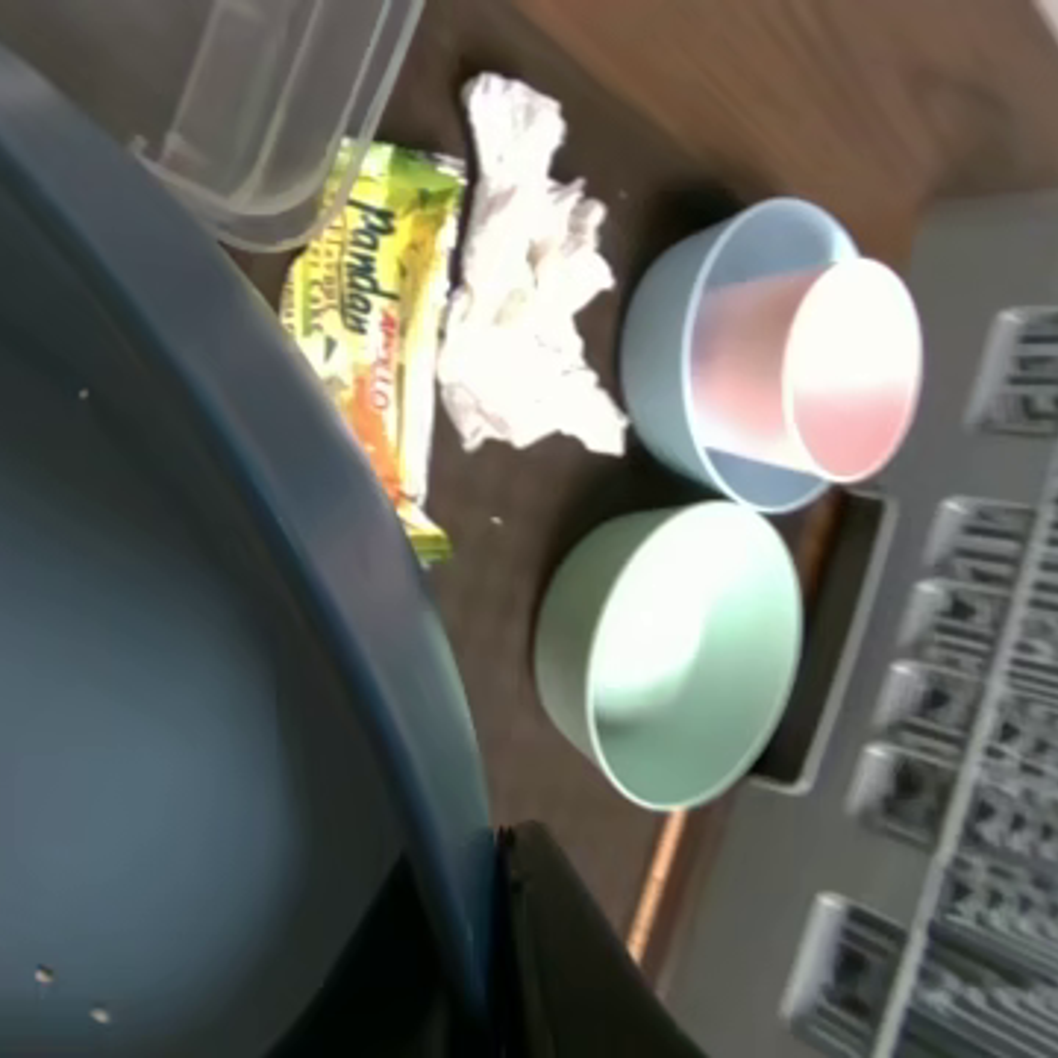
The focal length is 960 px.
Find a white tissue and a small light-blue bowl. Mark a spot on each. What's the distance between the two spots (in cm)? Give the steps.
White tissue: at (518, 386), depth ≈ 33.0 cm
Small light-blue bowl: at (780, 236), depth ≈ 37.1 cm
Gap across the image ≈ 12.3 cm
Depth gap = 37.1 - 33.0 = 4.1 cm
Total distance = √(gap across the image² + depth gap²) = √(12.3² + 4.1²) = 13.0 cm
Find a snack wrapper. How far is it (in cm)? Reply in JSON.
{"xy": [368, 277], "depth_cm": 30.5}
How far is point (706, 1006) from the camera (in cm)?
45.1
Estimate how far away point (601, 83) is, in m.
0.36
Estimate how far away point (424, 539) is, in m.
0.33
